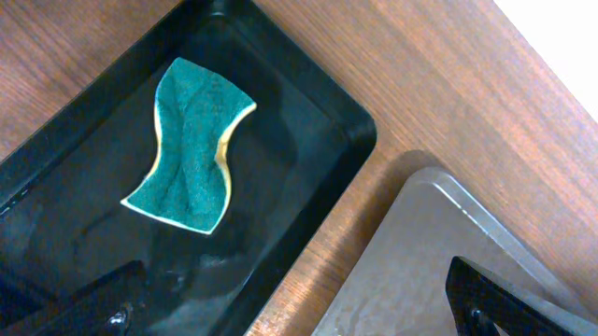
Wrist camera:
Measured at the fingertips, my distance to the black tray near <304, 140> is 198 millimeters.
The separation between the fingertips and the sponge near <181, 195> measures 149 millimeters.
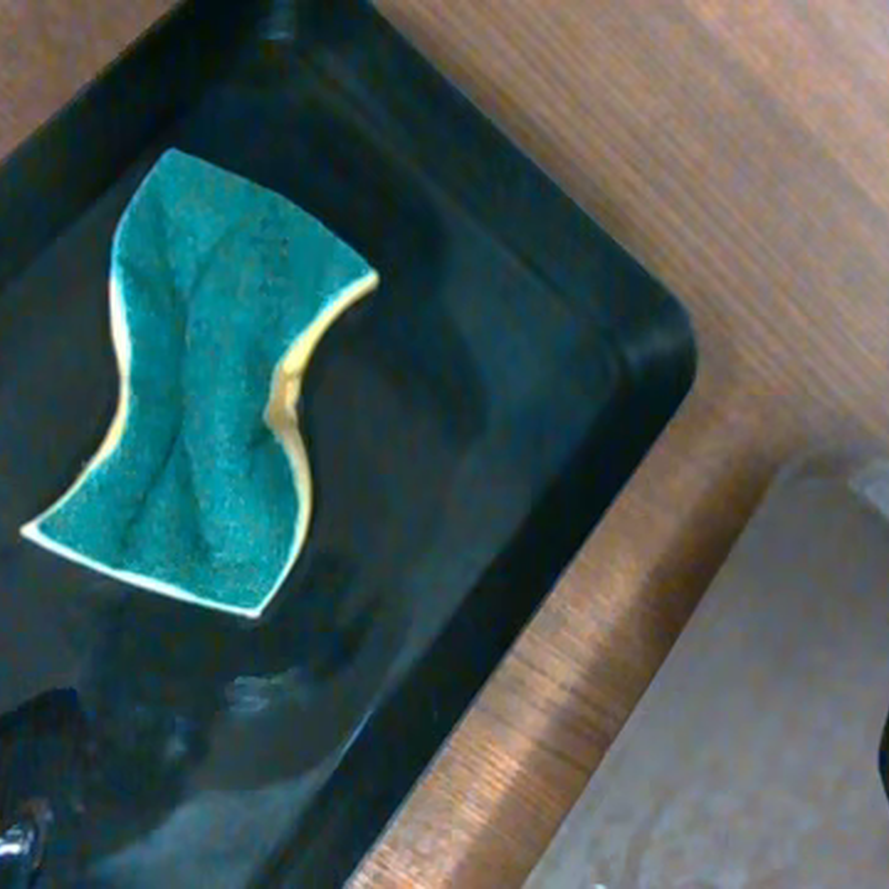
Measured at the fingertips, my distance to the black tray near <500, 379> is 196 millimeters.
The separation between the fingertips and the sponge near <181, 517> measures 147 millimeters.
